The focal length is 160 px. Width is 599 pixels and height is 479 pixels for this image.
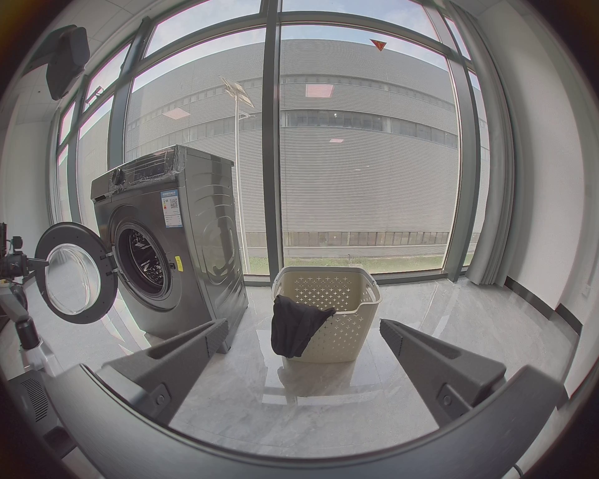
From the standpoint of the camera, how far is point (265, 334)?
2.458ft

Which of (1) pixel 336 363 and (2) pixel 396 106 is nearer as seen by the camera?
(1) pixel 336 363

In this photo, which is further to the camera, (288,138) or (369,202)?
(369,202)

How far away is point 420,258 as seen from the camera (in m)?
1.14

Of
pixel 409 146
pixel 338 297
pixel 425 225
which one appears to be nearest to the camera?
pixel 338 297

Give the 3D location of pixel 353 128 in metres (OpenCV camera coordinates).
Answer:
(0.324, -0.681, 0.847)

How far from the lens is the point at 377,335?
700 mm

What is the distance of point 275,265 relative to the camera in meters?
1.02

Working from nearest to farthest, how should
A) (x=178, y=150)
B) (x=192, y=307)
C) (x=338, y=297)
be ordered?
(x=178, y=150)
(x=192, y=307)
(x=338, y=297)

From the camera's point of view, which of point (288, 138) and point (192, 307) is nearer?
point (192, 307)

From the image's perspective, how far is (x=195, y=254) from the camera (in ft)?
1.51

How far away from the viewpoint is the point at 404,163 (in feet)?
3.00

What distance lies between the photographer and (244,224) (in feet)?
3.45

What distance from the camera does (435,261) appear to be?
1153mm

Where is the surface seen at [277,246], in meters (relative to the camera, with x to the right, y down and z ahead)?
(-0.139, 0.047, 0.986)

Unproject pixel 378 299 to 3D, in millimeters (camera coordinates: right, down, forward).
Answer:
(263, 202, 490)

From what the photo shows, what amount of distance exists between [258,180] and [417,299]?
1.32m

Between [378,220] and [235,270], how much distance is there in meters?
0.94

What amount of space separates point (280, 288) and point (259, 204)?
58.0 centimetres

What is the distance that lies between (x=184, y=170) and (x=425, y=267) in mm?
1667

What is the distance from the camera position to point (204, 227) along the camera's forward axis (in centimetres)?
50.9

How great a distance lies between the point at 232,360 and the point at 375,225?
1137 mm

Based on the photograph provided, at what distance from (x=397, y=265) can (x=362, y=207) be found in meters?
0.57
